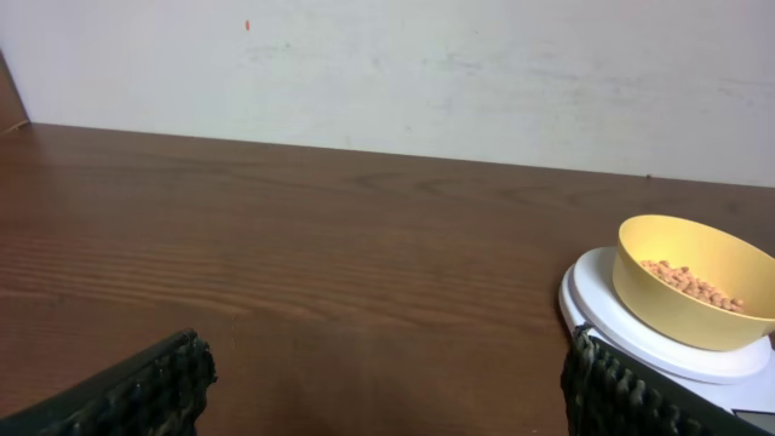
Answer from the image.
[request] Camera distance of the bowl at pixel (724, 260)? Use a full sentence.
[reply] The photo places the bowl at a depth of 31.8 cm.
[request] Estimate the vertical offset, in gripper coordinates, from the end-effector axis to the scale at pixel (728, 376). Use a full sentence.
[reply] The up/down move of the end effector in its own frame that lines it up with the scale at pixel (728, 376) is 13.4 cm down.
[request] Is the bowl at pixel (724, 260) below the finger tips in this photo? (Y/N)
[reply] N.
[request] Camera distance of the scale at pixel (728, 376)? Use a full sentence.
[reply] The photo places the scale at a depth of 25.6 cm.
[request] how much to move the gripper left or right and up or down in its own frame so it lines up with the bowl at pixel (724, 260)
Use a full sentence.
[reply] To center the bowl at pixel (724, 260) on the tool axis, the gripper moves 27.3 cm right and 9.9 cm down.
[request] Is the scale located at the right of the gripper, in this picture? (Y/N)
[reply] Y.
